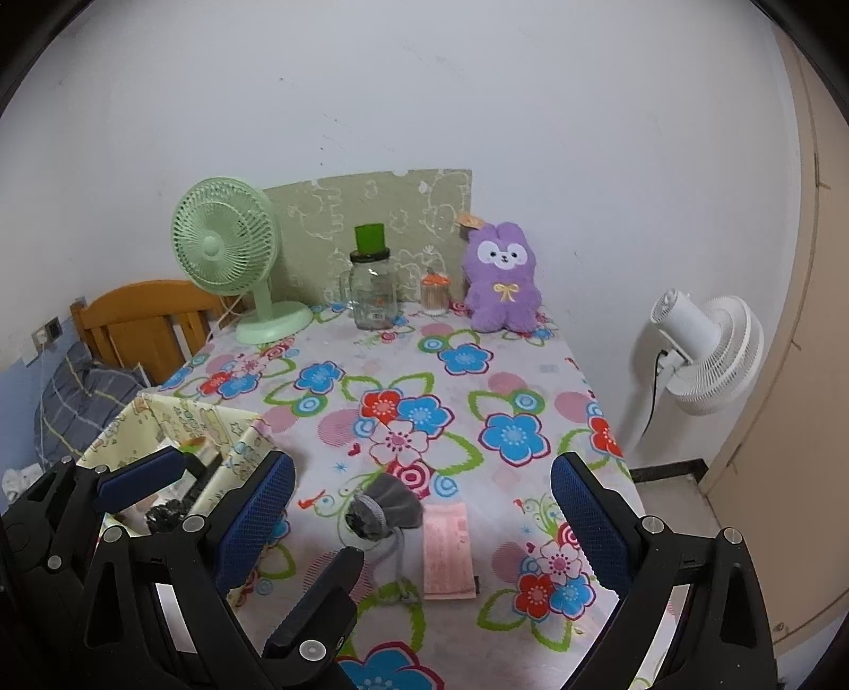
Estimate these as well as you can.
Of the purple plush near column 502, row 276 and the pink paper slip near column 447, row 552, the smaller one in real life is the pink paper slip.
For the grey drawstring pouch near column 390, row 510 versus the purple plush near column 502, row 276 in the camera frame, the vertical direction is down.
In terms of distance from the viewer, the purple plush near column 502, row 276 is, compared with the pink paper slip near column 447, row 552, farther.
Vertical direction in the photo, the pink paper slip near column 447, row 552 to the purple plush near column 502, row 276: up.
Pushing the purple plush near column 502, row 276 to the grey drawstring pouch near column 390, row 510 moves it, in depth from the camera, closer
